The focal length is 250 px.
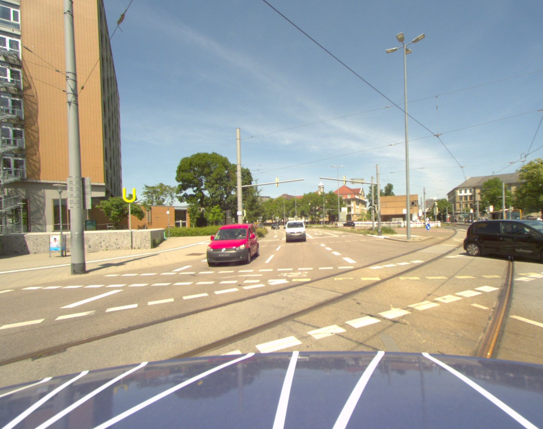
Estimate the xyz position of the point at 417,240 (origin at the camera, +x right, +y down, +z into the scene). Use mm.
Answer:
(9966, 1767, 16138)

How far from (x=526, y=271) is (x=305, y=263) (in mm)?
7030

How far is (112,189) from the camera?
50412 mm

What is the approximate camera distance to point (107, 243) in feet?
61.5

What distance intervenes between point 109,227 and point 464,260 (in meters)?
45.2

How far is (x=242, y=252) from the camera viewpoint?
10.6 m

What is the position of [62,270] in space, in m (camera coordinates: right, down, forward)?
(-8.97, 2.47, 11.86)

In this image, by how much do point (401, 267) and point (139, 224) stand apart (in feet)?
142

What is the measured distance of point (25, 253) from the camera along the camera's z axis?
17485 millimetres

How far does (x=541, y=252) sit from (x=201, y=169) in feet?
235

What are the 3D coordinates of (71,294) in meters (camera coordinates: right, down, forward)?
(-5.60, 2.29, 7.69)

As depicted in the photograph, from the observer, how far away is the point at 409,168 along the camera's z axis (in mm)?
17446

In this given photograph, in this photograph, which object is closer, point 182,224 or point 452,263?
point 452,263

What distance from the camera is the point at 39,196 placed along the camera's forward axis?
35.1m

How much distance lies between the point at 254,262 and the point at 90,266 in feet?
25.2

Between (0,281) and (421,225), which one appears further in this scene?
(421,225)

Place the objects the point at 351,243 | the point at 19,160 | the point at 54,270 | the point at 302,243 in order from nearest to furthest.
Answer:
the point at 54,270
the point at 351,243
the point at 302,243
the point at 19,160

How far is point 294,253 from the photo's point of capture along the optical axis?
50.7 ft

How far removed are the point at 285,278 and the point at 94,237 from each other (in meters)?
16.3

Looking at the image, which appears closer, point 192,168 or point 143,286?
point 143,286

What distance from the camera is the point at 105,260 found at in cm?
1466

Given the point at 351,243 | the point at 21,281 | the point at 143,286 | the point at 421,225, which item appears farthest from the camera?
the point at 421,225

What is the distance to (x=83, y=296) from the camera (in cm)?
735
